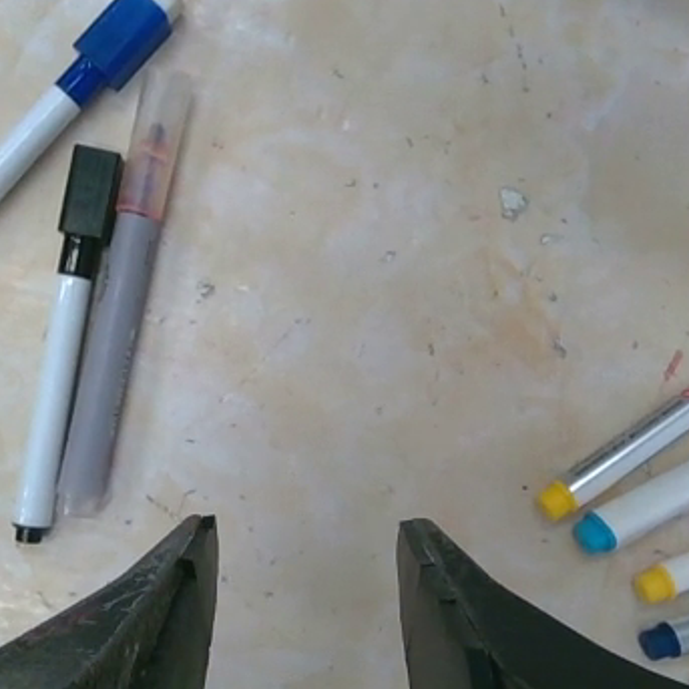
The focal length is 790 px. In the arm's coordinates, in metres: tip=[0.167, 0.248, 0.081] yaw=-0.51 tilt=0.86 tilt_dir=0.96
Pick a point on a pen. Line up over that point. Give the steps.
Pen: at (135, 23)
Where the gripper would land: (280, 494)
Gap right in the image ≈ -0.040 m
Gap up in the image ≈ 0.123 m
Image right, in the arm's axes = (cos(yaw), sin(yaw)) = (cos(-0.51), sin(-0.51)) = (0.873, -0.488)
Image up, in the arm's axes = (-sin(yaw), cos(yaw)) = (0.488, 0.873)
Move = gap right × image right + gap up × image up = -0.040 × (0.873, -0.488) + 0.123 × (0.488, 0.873) = (0.025, 0.127) m
New position = tip + move = (0.167, 0.248) + (0.025, 0.127) = (0.192, 0.375) m
Distance to move = √(0.025² + 0.127²) = 0.129 m
Lined up to begin with (within 0.02 m)? 0.129 ≥ 0.02, so no
